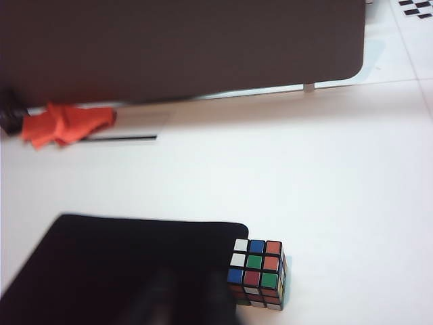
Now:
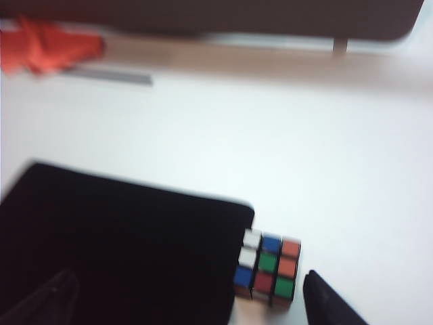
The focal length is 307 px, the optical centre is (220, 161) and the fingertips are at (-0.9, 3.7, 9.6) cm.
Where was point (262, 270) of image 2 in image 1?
[251, 268]
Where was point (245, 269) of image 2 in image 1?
[237, 269]
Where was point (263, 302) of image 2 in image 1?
[259, 303]
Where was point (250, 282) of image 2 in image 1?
[241, 279]
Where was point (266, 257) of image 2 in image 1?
[253, 258]
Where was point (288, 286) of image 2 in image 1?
[272, 277]
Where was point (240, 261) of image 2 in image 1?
[232, 264]
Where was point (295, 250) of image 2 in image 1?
[277, 248]
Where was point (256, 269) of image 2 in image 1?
[246, 268]
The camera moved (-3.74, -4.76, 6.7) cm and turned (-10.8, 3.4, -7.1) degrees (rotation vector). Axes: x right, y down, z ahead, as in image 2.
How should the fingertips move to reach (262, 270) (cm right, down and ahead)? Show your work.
Match in image 1: (251, 268)
Lens distortion: small
Without the rotation = (251, 268) rotated by (10.8, -3.4, 7.1) degrees = (222, 208)
Shift in y = 208 - 270 = -62 px
Pixels from centre = 208 - 161 = 47 px
Depth = (focal length * move down - pixels from centre * move ahead) / shift = (307 * (-4.76) - 47 * 6.7) / (-62) = (-1461.32 - 314.9) / (-62) = -1776.22 / (-62) = 28.6 cm
Right of the camera = (x - centre x) * depth / focal length = (262 - 220) * 28.6 / 307 = 3.9 cm
Down from the camera = (y - centre y) * depth / focal length = (270 - 161) * 28.6 / 307 = 10.2 cm
From the fingertips = (right, down, depth) - fingertips = (3.9, 10.2, 28.6) - (-0.9, 3.7, 9.6) = (4.8, 6.5, 19.0) cm
Would the fingertips close on that exact spot? no
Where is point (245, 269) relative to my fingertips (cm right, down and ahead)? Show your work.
Match in image 1: (237, 269)
Lens distortion: small
Without the rotation = (237, 269) rotated by (10.8, -3.4, 7.1) degrees = (209, 208)
Shift in y = 208 - 269 = -61 px
Pixels from centre = 208 - 161 = 47 px
Depth = (focal length * move down - pixels from centre * move ahead) / shift = (307 * (-4.76) - 47 * 6.7) / (-61) = (-1461.32 - 314.9) / (-61) = -1776.22 / (-61) = 29.1 cm
Right of the camera = (x - centre x) * depth / focal length = (245 - 220) * 29.1 / 307 = 2.4 cm
Down from the camera = (y - centre y) * depth / focal length = (269 - 161) * 29.1 / 307 = 10.2 cm
From the fingertips = (right, down, depth) - fingertips = (2.4, 10.2, 29.1) - (-0.9, 3.7, 9.6) = (3.3, 6.5, 19.5) cm
Would the fingertips close on that exact spot? no
